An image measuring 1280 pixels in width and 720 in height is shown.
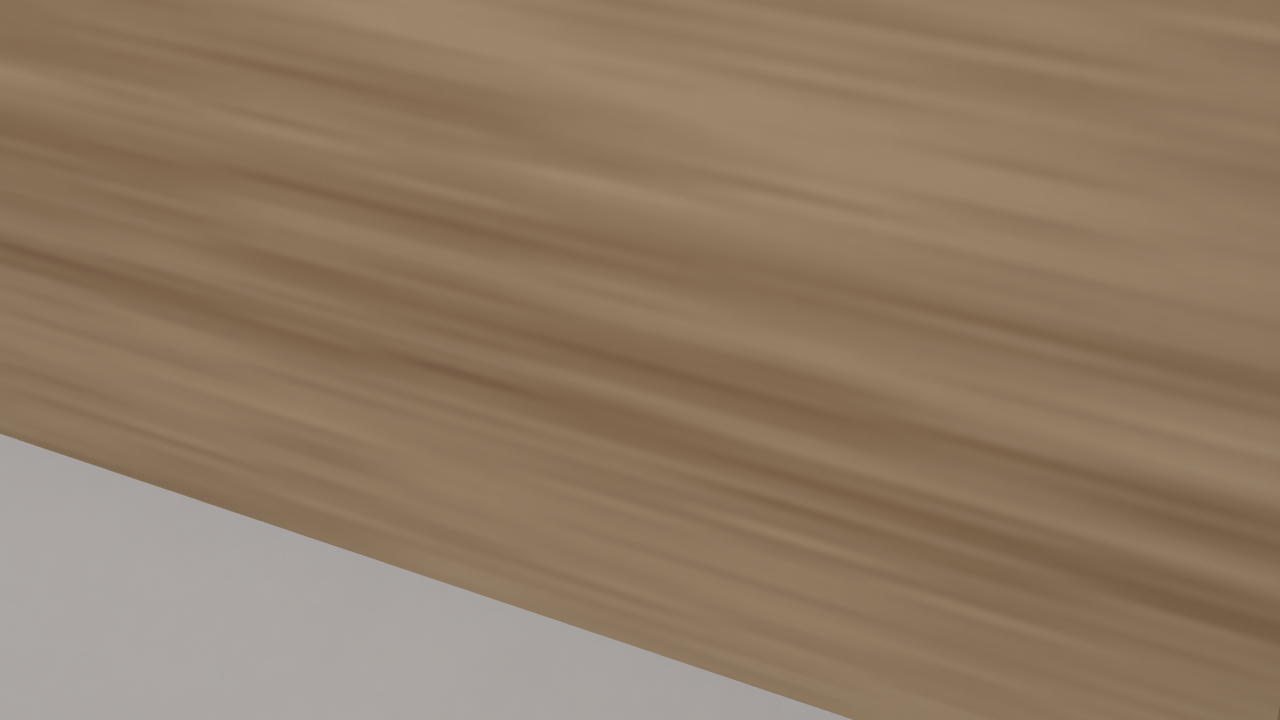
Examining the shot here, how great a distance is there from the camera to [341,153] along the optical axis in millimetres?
329

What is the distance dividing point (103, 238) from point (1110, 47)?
197 millimetres

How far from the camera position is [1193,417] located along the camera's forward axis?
275 mm

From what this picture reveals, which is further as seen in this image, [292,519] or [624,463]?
[292,519]

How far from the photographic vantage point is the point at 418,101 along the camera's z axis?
316mm

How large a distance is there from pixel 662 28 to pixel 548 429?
0.260 ft

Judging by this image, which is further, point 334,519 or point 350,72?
point 334,519

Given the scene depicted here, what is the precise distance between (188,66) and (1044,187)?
0.152 m

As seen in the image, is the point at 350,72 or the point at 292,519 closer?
the point at 350,72

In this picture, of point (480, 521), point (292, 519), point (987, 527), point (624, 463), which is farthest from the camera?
point (292, 519)

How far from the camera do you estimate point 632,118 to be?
0.977 feet

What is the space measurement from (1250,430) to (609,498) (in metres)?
0.111

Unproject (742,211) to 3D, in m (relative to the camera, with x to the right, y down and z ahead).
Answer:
(0.015, -0.022, 0.296)

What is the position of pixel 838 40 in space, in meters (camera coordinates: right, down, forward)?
(0.028, -0.045, 0.275)

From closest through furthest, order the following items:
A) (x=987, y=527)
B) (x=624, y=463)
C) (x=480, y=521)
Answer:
(x=987, y=527) → (x=624, y=463) → (x=480, y=521)

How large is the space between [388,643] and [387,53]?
106mm

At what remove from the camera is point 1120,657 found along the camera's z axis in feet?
0.984

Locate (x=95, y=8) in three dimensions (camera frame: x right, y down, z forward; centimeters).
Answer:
(-9.5, -6.1, 34.1)

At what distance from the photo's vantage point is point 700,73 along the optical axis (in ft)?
0.946

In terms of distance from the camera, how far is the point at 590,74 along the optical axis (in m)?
0.298

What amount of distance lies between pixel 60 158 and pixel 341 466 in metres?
0.077

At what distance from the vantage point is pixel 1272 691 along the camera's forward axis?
29.0cm

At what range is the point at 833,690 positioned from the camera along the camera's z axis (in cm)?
33.1
